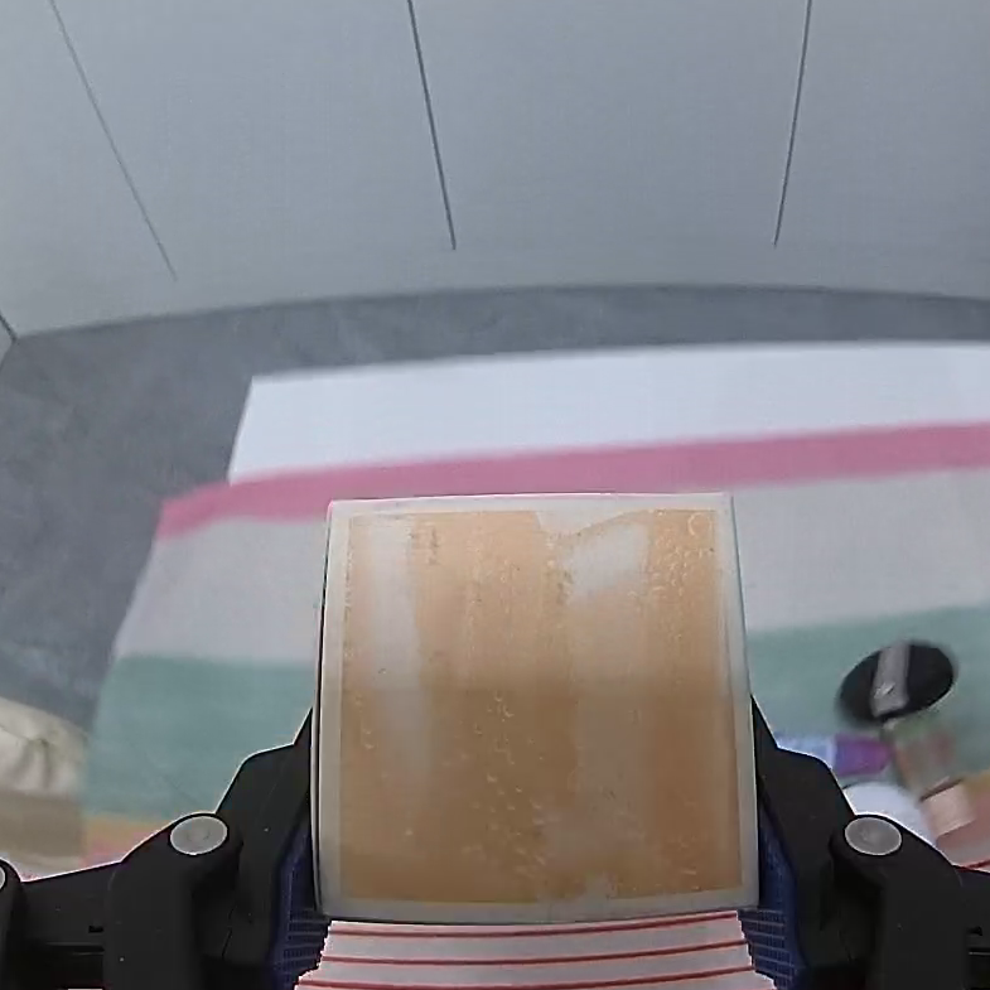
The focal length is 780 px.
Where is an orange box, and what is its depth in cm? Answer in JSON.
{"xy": [535, 711], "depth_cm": 8.5}
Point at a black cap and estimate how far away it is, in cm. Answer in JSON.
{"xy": [908, 698], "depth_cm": 29.5}
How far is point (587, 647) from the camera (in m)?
0.087
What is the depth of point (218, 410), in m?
1.090
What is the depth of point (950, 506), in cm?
38.4
